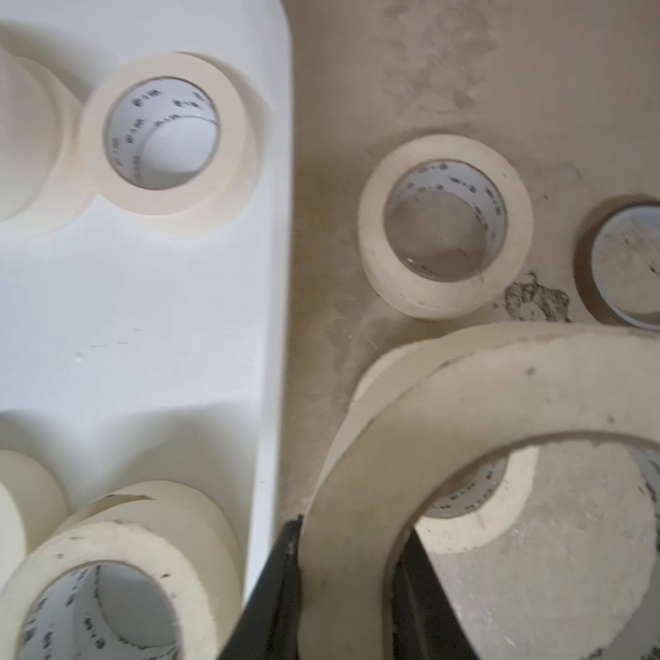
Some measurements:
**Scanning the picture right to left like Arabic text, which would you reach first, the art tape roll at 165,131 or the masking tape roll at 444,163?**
the masking tape roll

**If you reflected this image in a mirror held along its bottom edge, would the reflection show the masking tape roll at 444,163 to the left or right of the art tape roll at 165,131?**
right

